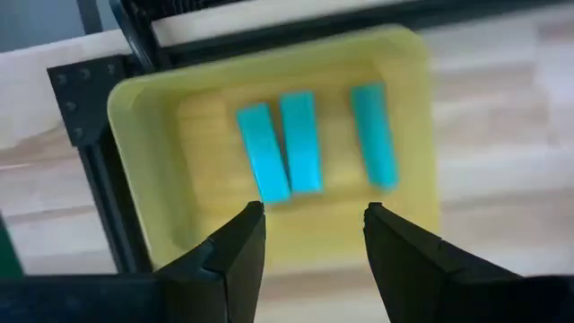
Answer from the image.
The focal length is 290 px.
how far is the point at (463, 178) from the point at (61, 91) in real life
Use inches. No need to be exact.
Best guess: 13 inches.

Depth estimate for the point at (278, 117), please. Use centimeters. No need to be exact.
23 centimeters.

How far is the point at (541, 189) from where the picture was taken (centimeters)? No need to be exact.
23 centimeters, roughly.

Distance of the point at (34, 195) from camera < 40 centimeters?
Yes.

